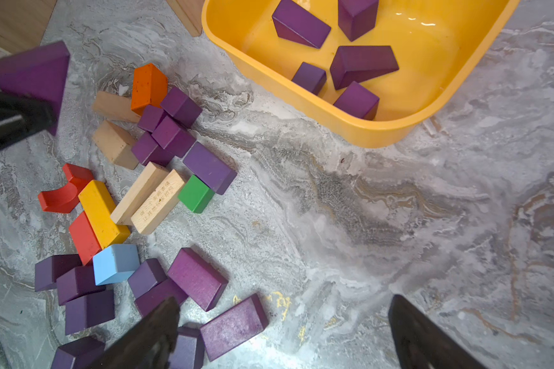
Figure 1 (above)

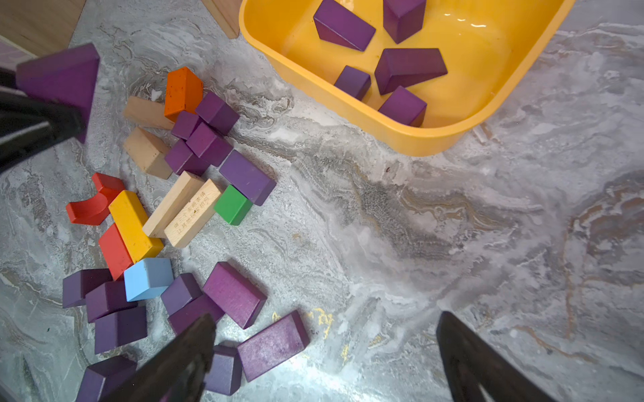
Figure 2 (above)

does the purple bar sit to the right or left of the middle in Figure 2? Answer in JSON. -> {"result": "left"}
